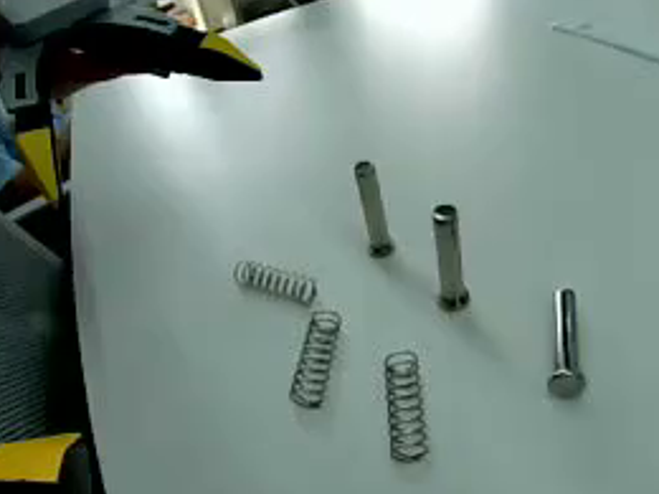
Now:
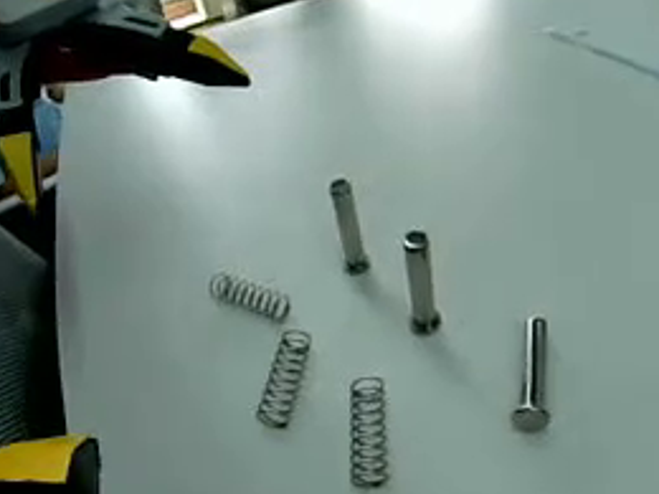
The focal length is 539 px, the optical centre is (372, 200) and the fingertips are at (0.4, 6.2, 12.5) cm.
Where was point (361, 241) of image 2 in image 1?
[385, 223]
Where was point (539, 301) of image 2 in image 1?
[564, 274]
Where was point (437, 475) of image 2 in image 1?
[473, 446]
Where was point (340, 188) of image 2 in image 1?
[365, 170]
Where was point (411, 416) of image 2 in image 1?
[445, 390]
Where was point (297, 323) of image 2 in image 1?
[325, 305]
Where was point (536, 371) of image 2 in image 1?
[567, 340]
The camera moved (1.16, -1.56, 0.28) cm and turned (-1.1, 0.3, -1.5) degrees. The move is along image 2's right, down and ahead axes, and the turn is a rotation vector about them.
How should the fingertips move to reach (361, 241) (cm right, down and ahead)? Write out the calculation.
In image 1: (385, 223)
Lens distortion: small
Without the rotation = (385, 223) rotated by (1.1, -0.3, 1.5) degrees = (382, 213)
Parallax in y = 213 − 241 = -28 px
Pixels from centre = 213 − 200 = 13 px
Depth = (focal length × move down − pixels from centre × move ahead) ÷ parallax = (539 × (-1.56) − 13 × 0.28) ÷ (-28) = (-840.84 − 3.64) ÷ (-28) = -844.48 ÷ (-28) = 30.2 cm
Right of the camera = (x − centre x) × depth ÷ focal length = (361 − 372) × 30.2 ÷ 539 = -0.6 cm
Down from the camera = (y − centre y) × depth ÷ focal length = (241 − 200) × 30.2 ÷ 539 = 2.3 cm
From the fingertips = (right, down, depth) − fingertips = (-0.6, 2.3, 30.2) − (0.4, 6.2, 12.5) = (-1.0, -3.9, 17.7) cm
Between the fingers? no
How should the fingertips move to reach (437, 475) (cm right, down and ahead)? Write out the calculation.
In image 1: (473, 446)
Lens distortion: too large to triangulate
Depth ≈ 20.2 cm
Right of the camera ≈ 2.7 cm
Down from the camera ≈ 11.4 cm
From the fingertips = (right, down, depth) − fingertips = (2.7, 11.4, 20.2) − (0.4, 6.2, 12.5) = (2.3, 5.2, 7.7) cm
Between the fingers? no
